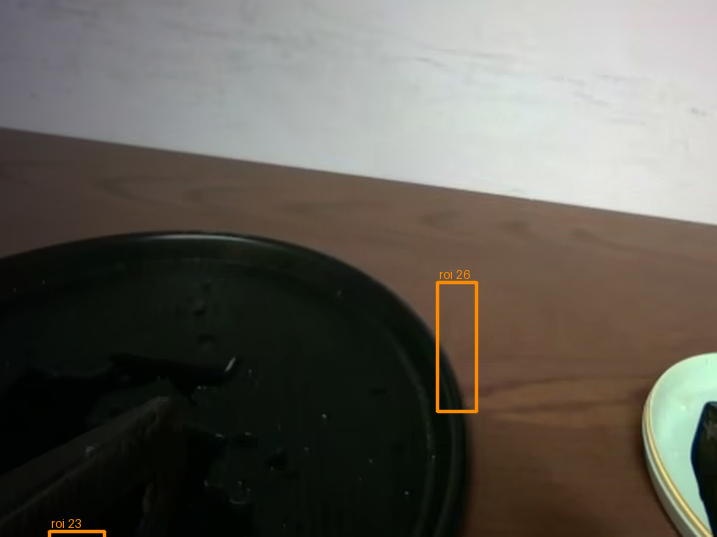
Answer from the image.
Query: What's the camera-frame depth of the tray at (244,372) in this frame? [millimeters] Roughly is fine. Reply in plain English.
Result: Approximately 318 millimetres.
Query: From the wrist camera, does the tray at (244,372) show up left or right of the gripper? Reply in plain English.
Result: Left, judging by the image.
